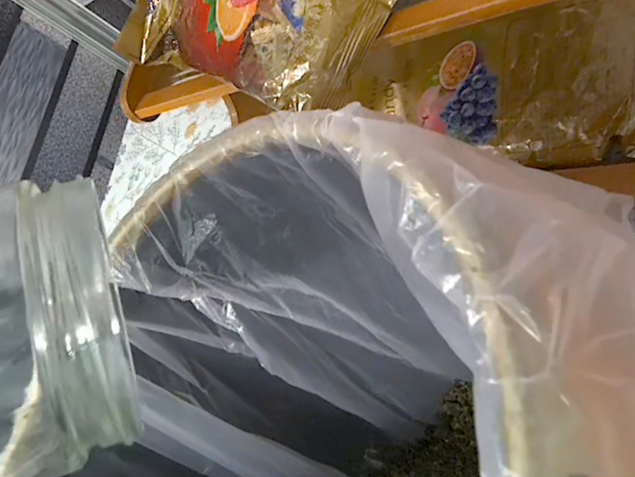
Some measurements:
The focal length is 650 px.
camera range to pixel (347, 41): 36 centimeters
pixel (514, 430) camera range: 15 centimeters
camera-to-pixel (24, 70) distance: 83 centimeters
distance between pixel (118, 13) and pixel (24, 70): 16 centimeters
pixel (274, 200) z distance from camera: 27 centimeters
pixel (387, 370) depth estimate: 38 centimeters
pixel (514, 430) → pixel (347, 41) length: 26 centimeters
